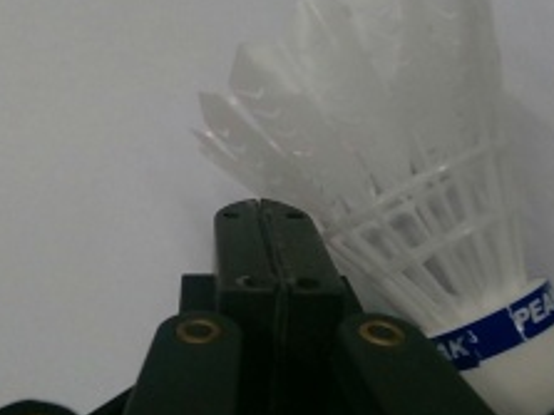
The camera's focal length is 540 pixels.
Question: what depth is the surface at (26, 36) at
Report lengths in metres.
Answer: About 0.172 metres from the camera.

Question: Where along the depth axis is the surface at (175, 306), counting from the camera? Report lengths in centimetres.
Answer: 12.8 centimetres.

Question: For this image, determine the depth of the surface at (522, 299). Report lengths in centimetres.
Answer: Its depth is about 8.8 centimetres.

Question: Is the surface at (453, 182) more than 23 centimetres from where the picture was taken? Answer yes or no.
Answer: No

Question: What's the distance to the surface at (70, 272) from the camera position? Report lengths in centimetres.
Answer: 13.4 centimetres, roughly.

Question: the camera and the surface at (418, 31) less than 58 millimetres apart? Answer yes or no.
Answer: No

